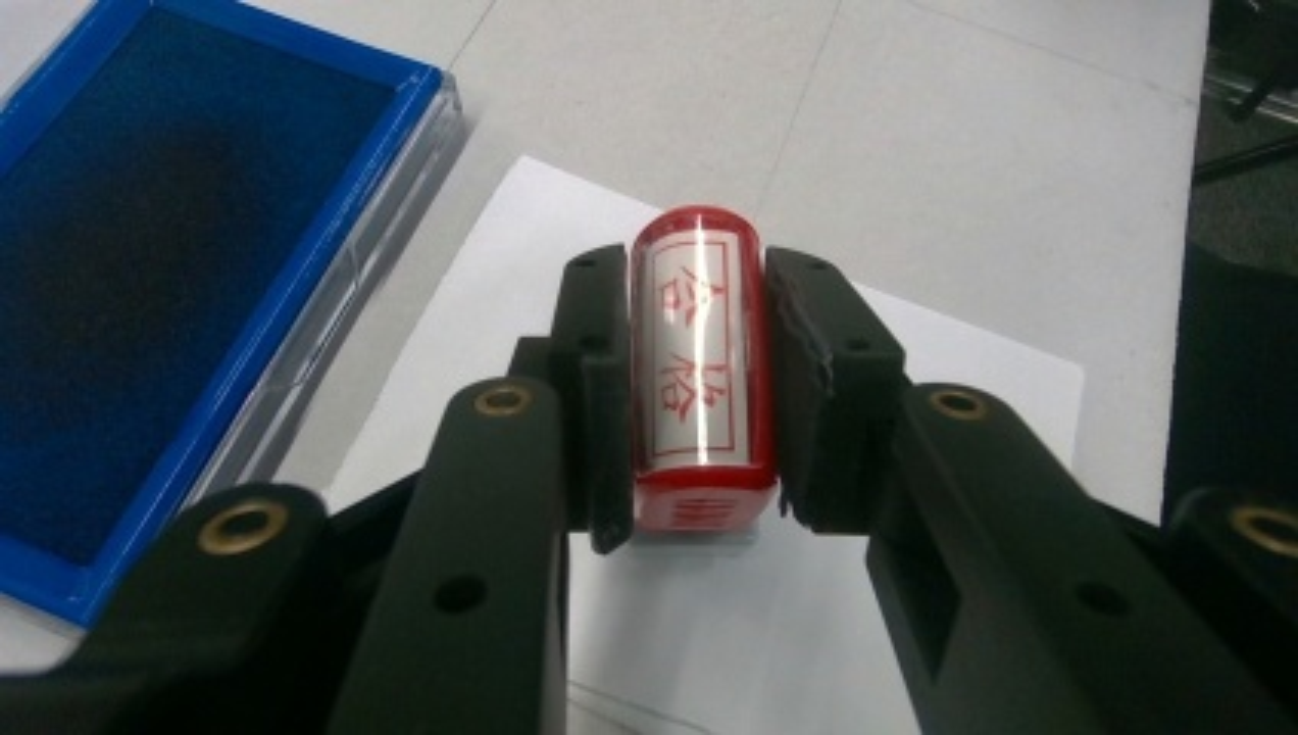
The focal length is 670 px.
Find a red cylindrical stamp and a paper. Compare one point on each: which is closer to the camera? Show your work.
Red cylindrical stamp: pixel (699, 372), depth ≈ 10.1 cm
Paper: pixel (733, 635), depth ≈ 13.2 cm
Compare the depths: 10.1 < 13.2
Answer: red cylindrical stamp
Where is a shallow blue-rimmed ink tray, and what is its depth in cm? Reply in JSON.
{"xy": [228, 145], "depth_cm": 15.0}
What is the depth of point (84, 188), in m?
0.144
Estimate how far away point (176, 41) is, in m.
0.159
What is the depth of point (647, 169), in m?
0.171
